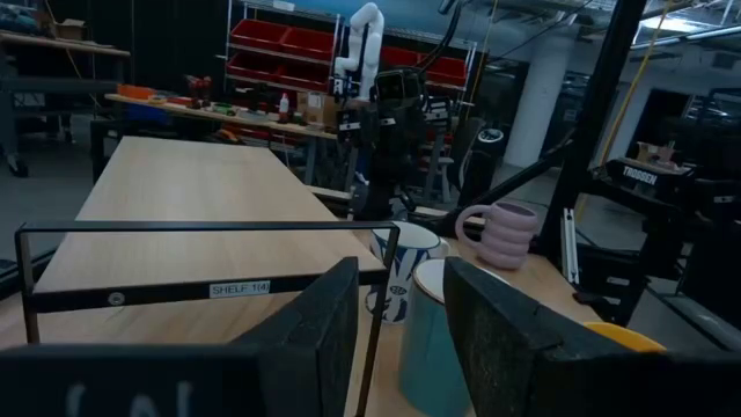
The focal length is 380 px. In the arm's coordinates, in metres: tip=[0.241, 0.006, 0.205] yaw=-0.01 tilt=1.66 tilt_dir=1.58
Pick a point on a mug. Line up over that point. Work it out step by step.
Mug: pixel (420, 244)
Spot straight below the gripper: below the picture
Gap right in the picture ≈ 0.062 m
Gap up in the picture ≈ 0.302 m
Picture right, in the arm's axes = (cos(yaw), sin(yaw)) = (cos(-0.01), sin(-0.01)) = (1.000, -0.010)
Picture up, in the arm's axes = (-sin(yaw), cos(yaw)) = (0.010, 1.000)
Move = gap right × picture right + gap up × picture up = 0.062 × (1.000, -0.010) + 0.302 × (0.010, 1.000) = (0.065, 0.301) m
Goal = tip + move = (0.241, 0.006) + (0.065, 0.301) = (0.306, 0.307) m
Distance to move = √(0.065² + 0.301²) = 0.308 m
Already lined up (within 0.02 m)? 0.308 ≥ 0.02, so no
